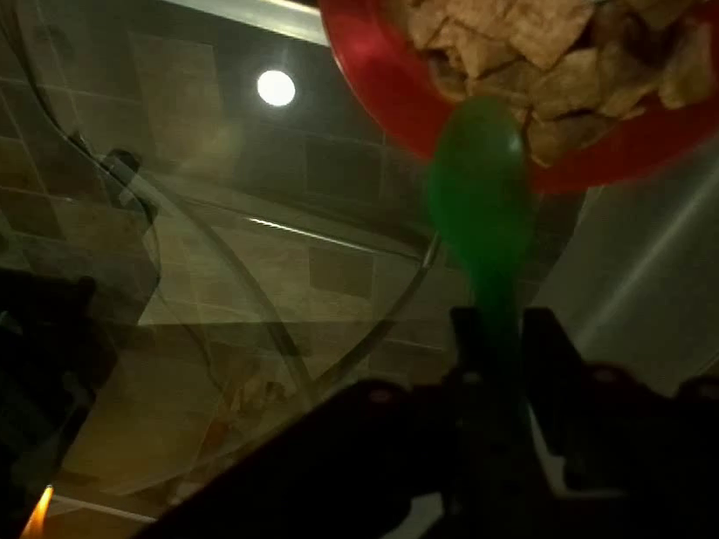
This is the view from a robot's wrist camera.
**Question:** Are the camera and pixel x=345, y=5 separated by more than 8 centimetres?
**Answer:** Yes

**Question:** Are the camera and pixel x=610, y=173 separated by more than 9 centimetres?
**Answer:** Yes

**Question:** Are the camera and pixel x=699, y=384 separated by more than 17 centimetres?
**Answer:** No

